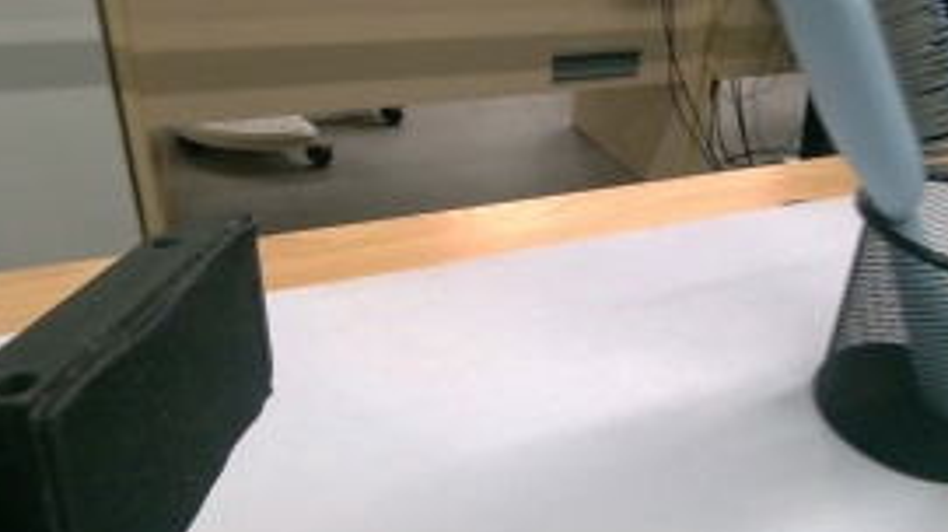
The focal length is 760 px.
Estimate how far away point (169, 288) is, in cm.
7.4
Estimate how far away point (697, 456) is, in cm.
30.3
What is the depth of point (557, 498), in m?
0.28
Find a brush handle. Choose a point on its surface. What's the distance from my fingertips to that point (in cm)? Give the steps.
Where the fingertips would meet: at (612, 243), depth ≈ 11.4 cm
Brush handle: at (830, 26), depth ≈ 23.3 cm
Ahead = object depth - fingertip depth = 23.3 - 11.4 = 11.9 cm
Right of the fingertips ≈ 7.8 cm
Down from the fingertips ≈ -5.9 cm
Straight-line distance = √(ahead² + right² + down²) = √(11.9² + 7.8² + (-5.9)²) = 15.4 cm
